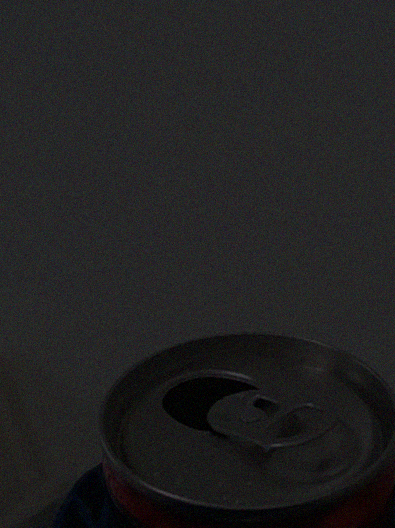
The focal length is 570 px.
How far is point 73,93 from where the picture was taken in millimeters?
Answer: approx. 623 mm
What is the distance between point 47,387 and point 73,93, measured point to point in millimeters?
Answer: approx. 395 mm
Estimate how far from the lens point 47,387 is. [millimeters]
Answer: approx. 793 mm
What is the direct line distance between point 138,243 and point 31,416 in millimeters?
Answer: approx. 381 mm
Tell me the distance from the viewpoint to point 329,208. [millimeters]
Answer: approx. 432 mm
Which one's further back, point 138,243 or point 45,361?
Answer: point 45,361
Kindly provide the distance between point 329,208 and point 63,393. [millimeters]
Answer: approx. 488 mm
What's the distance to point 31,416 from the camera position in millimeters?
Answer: approx. 839 mm
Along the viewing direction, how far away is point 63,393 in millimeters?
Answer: approx. 771 mm
